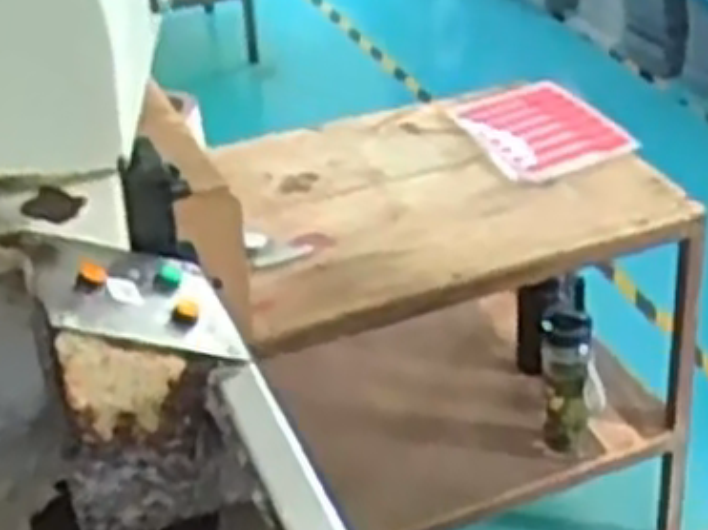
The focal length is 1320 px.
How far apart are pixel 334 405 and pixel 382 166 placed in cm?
38.2

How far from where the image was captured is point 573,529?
207.7 centimetres

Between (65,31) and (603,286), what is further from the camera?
(603,286)

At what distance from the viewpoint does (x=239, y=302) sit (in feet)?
5.42

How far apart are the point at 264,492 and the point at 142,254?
268 millimetres

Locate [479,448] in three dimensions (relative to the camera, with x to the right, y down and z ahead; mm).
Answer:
(185, 268, 1946)

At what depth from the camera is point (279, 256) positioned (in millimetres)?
1786

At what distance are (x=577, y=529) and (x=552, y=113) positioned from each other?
0.67m

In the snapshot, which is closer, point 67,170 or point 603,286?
point 67,170

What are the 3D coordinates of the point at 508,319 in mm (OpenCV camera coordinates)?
(264, 93, 2262)

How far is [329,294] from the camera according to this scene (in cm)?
171.7

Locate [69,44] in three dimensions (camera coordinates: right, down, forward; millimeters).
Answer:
(-185, -145, 882)

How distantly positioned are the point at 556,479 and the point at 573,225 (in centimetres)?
41.1

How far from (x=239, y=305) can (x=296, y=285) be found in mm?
103

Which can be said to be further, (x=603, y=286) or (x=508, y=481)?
(x=603, y=286)

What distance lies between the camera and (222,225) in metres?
1.54

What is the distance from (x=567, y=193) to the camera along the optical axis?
1.86 metres

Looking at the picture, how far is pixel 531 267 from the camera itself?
1.75 meters

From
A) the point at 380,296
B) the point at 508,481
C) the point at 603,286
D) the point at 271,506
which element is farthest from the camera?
the point at 603,286

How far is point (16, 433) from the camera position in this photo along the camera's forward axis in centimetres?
101.2

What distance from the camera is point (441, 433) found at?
199.2cm

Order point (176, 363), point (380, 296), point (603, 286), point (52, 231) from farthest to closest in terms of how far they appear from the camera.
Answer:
point (603, 286), point (380, 296), point (52, 231), point (176, 363)

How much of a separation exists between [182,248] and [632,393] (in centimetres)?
119.4
